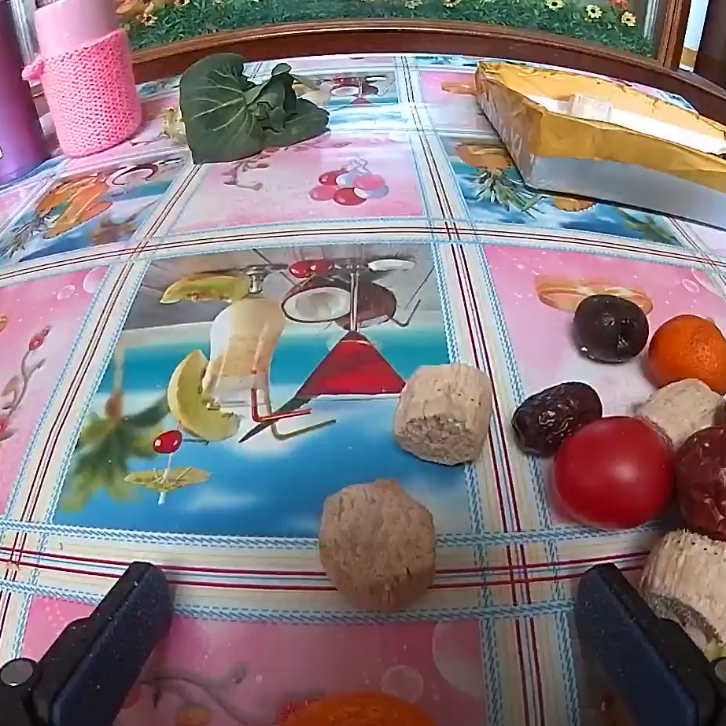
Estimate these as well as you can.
With one ping from a sonar on the camera, would it pick up the echo off the pink flask near (82, 71) before the one off the dark plum near (611, 329)?
Answer: no
Working leftmost-first in the camera view, which should be grasped before the other, the pink flask near (82, 71) or the red tomato near (613, 471)?
Answer: the pink flask
If the pink flask near (82, 71) should be pushed toward the beige round cake near (377, 544), do the fingers go on its left or right side in the camera image?
Answer: left
If the beige round cake near (377, 544) were moved slightly rightward in the frame, would it get farther from the dark plum near (611, 329) in the image?
Answer: no
For which would a laser rangefinder at the camera measure a shorter light flight time: the dark plum near (611, 329) or the pink flask near (82, 71)?
Answer: the dark plum
